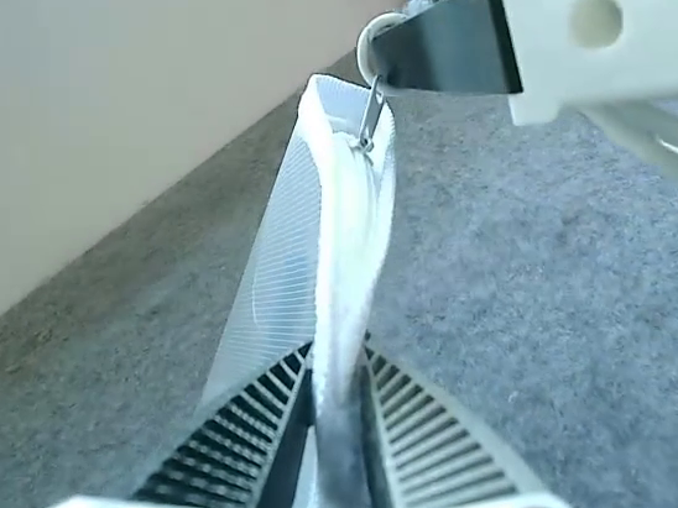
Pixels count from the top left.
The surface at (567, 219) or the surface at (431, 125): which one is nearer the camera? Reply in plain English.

The surface at (567, 219) is the nearer one.

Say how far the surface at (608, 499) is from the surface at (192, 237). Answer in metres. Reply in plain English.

Approximately 0.330 meters.

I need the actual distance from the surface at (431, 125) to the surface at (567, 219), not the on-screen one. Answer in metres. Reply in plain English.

Approximately 0.149 meters.

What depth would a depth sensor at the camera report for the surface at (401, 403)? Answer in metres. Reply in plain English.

It's 0.103 meters away.

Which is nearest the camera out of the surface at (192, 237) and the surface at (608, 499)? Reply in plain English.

It's the surface at (608, 499).

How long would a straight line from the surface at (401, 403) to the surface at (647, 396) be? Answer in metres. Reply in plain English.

Looks like 0.196 meters.

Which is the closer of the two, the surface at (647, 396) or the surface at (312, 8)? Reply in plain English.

That's the surface at (647, 396).

